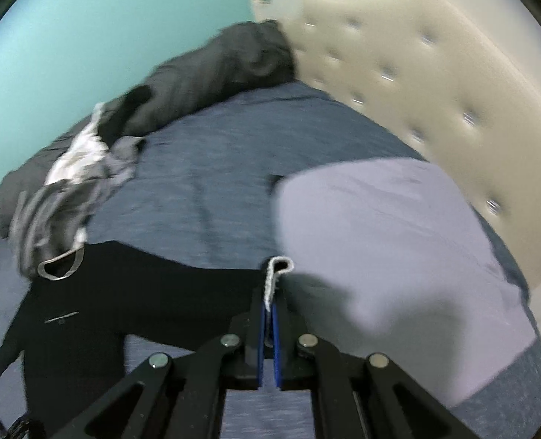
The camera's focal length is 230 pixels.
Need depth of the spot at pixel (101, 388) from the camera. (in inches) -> 8.2 in from the camera.
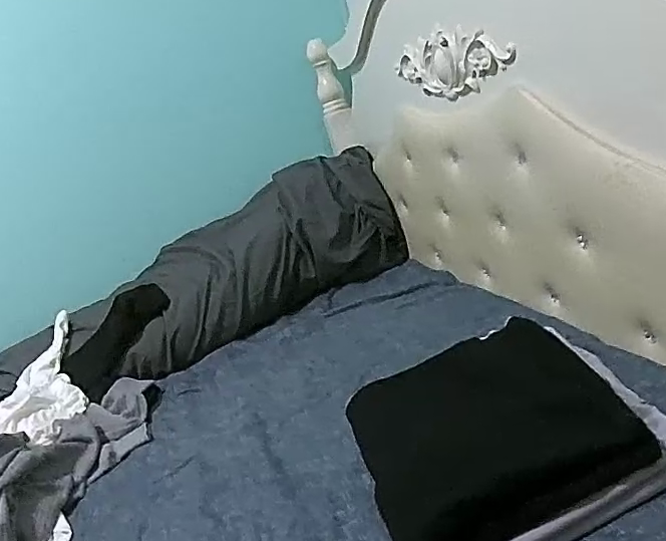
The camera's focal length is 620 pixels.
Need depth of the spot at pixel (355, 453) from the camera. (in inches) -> 28.8 in from the camera.
